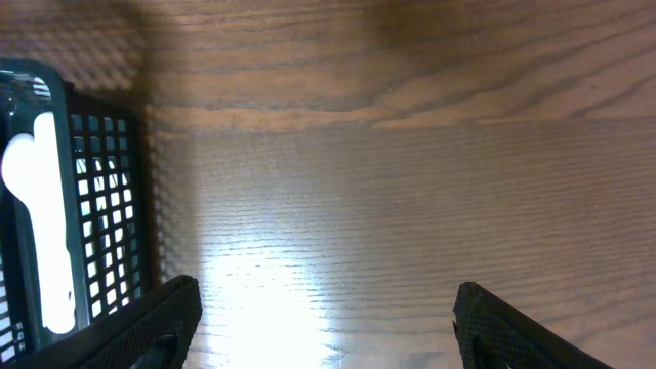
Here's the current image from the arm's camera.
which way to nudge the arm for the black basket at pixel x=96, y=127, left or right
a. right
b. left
b. left
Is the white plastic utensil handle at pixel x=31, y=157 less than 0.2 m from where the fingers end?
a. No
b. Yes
a. No
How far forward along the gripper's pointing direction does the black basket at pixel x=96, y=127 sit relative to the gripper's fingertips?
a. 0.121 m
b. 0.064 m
a. 0.121 m
